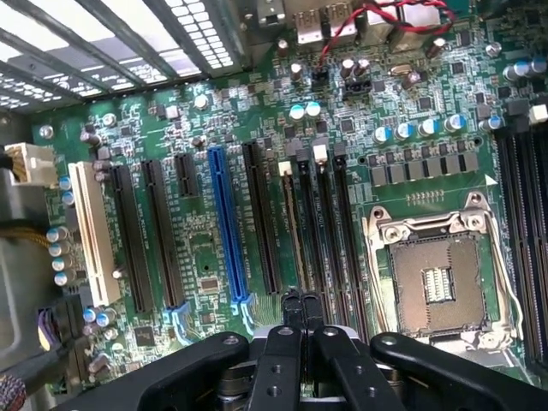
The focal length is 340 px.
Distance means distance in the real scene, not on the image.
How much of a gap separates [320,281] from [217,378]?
0.113 meters

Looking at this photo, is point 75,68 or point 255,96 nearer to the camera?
point 75,68

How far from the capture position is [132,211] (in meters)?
0.203

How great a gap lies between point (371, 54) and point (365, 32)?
2.0 centimetres

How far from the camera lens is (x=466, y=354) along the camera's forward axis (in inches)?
7.58

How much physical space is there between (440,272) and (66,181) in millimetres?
229

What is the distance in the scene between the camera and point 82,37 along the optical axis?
0.138 meters

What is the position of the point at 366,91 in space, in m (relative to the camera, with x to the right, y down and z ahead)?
(0.052, -0.066, 0.187)

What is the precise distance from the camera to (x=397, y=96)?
19.4 cm

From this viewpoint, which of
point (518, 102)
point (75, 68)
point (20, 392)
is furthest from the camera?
point (518, 102)

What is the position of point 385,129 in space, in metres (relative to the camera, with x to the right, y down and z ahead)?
(0.062, -0.044, 0.187)

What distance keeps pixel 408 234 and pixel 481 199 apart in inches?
1.82

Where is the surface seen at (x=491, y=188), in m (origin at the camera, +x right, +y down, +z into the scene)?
(0.126, -0.012, 0.193)

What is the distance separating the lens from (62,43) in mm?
139

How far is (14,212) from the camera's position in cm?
19.9

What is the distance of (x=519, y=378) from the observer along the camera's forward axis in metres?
0.194

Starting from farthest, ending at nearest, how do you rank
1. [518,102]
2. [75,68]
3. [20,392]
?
[518,102] → [75,68] → [20,392]

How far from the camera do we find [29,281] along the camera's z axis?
199 mm

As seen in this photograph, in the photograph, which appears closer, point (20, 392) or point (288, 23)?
point (20, 392)

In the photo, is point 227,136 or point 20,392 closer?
point 20,392

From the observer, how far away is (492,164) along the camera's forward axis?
7.55 inches

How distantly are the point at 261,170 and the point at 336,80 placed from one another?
0.068 m

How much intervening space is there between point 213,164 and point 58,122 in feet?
0.343
